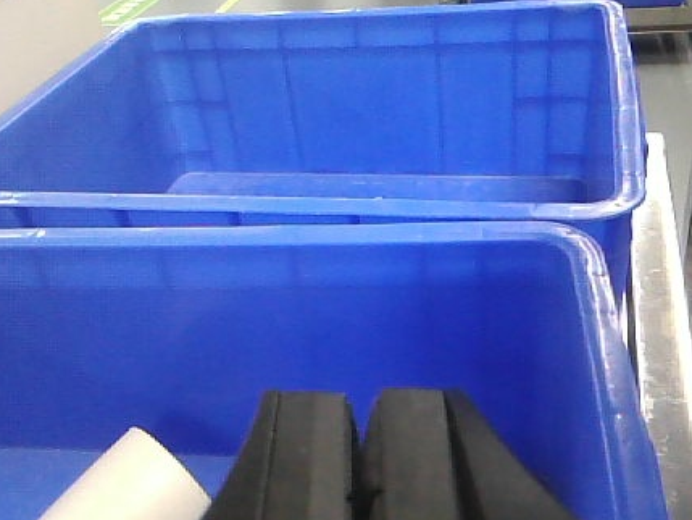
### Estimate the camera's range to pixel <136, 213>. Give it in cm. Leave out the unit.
44.2

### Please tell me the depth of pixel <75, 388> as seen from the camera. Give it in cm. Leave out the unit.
46.4

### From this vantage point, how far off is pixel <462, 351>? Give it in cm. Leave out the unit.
40.2

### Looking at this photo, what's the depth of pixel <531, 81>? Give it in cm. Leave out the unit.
65.0

